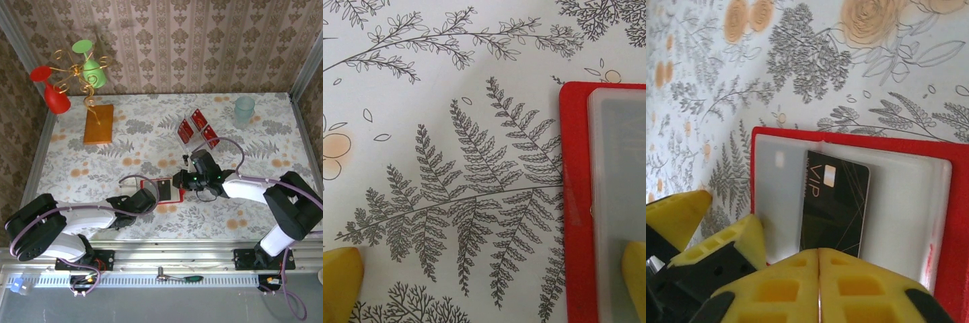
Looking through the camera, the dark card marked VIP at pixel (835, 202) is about 14.7 cm away.
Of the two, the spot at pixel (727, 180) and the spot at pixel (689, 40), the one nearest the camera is the spot at pixel (727, 180).
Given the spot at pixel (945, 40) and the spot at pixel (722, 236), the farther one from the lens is the spot at pixel (722, 236).
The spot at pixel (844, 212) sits 14.2 cm from the camera.
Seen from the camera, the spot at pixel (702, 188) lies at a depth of 29.1 cm.
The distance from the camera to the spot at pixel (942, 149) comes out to 11.2 cm.
